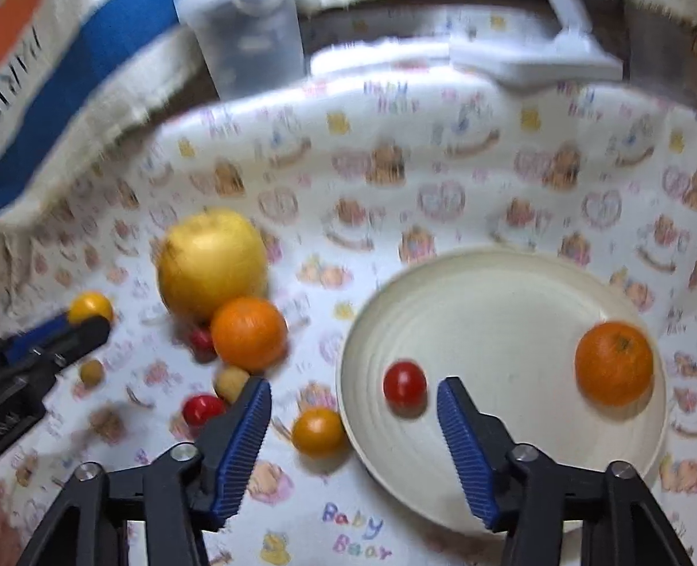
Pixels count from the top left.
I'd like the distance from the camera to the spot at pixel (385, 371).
about 18.5cm

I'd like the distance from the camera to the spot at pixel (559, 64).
about 16.4cm

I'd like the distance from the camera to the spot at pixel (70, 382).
about 24.0cm

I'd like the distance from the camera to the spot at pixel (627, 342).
about 14.2cm

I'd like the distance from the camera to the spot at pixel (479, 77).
about 19.3cm

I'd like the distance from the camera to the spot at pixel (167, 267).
about 22.3cm

